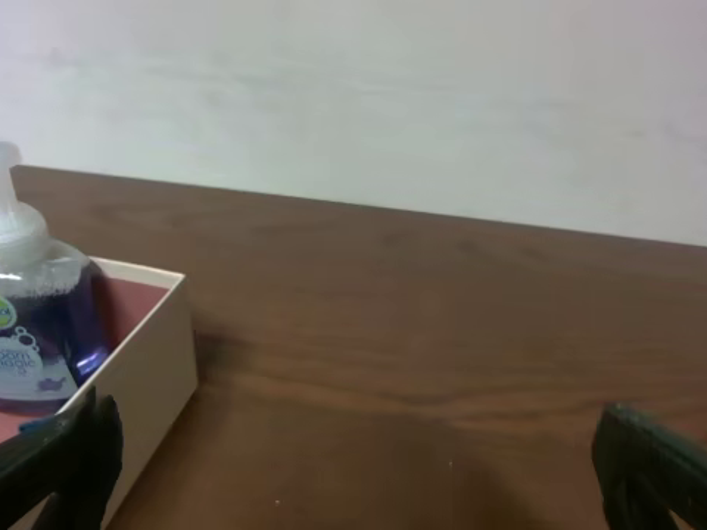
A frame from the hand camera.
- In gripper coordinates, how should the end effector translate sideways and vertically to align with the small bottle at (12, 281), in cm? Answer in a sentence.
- To center the small bottle at (12, 281) on the tool axis, the gripper moves 17.6 cm left and 3.8 cm down.
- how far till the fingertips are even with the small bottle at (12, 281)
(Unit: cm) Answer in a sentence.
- Depth-wise, along the approach, the small bottle at (12, 281) lies in front of the fingers by 14.2 cm.
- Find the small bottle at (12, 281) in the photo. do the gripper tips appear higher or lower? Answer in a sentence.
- The gripper tips are lower in the photo.
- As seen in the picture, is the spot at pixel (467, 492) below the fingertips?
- Yes.
